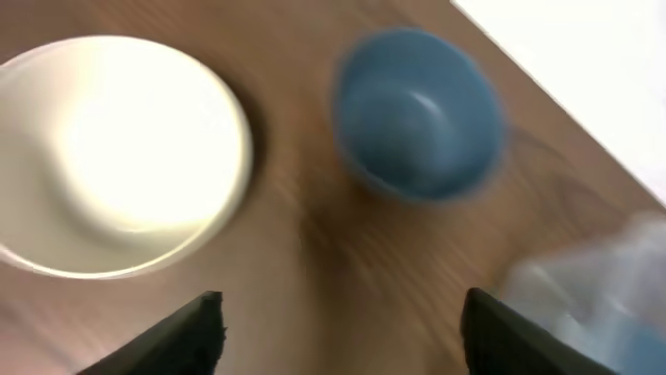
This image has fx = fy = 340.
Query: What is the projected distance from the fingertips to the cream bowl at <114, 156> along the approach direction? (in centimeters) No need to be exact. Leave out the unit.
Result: 19
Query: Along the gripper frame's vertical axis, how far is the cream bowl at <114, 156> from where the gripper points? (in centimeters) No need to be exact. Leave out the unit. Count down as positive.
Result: +3
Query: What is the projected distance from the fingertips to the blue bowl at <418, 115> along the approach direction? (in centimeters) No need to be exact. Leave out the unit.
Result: 30
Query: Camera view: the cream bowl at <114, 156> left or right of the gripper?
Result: left
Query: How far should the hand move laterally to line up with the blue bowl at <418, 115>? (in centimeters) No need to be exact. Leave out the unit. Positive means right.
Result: +9
